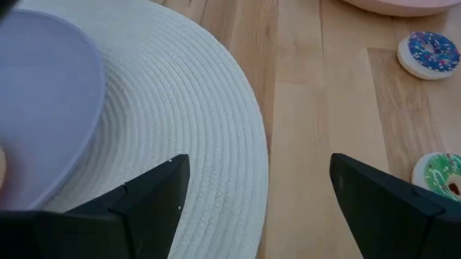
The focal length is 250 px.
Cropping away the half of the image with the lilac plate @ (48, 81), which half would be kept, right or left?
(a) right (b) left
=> a
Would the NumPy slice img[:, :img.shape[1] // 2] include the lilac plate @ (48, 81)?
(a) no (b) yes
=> b
